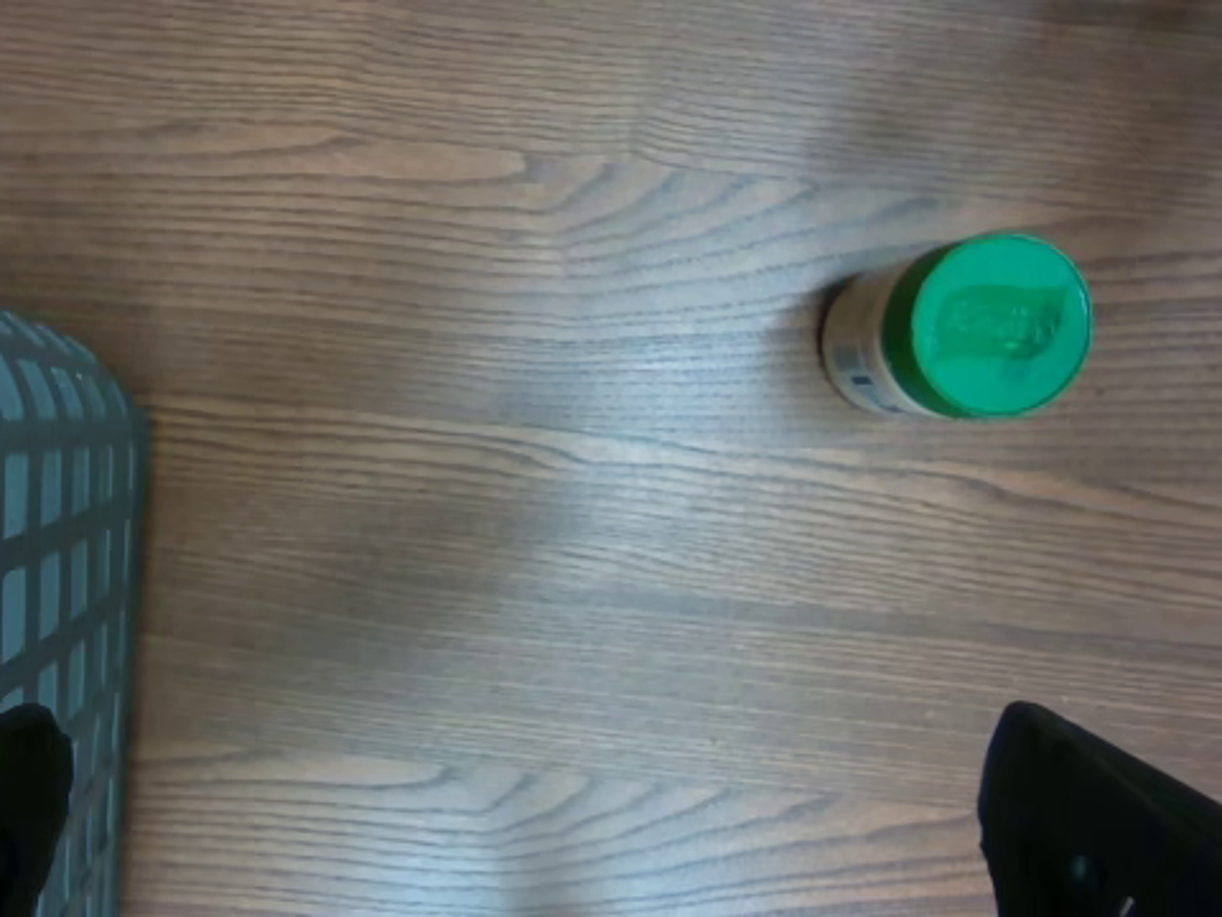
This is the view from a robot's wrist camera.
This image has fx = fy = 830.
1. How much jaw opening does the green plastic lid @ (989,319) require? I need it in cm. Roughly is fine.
Somewhere near 7 cm.
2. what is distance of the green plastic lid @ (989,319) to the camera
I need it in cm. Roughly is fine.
Its depth is about 29 cm.
